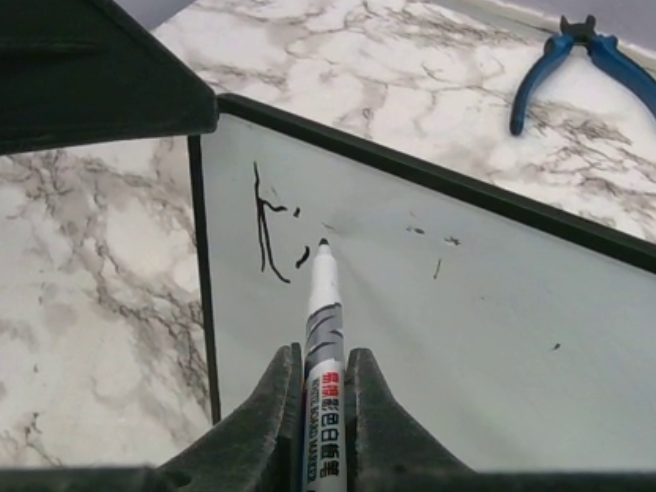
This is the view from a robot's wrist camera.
Input: Which sits in front relative to the camera, the surface at (26, 43) or the surface at (417, 212)?
1. the surface at (417, 212)
2. the surface at (26, 43)
Output: 2
Input: Camera-to-surface at (87, 55) range?
1. 0.25 m
2. 0.60 m
3. 0.16 m
4. 0.39 m
Output: 3
Input: Tell me how far into the scene the surface at (219, 352) sits, measured from the camera.
1. 1.38 m
2. 0.28 m
3. 0.48 m
4. 0.81 m
Output: 2
Input: How far does the camera sit from the surface at (415, 216)?
1. 0.73 m
2. 0.37 m
3. 0.18 m
4. 1.46 m
Output: 3
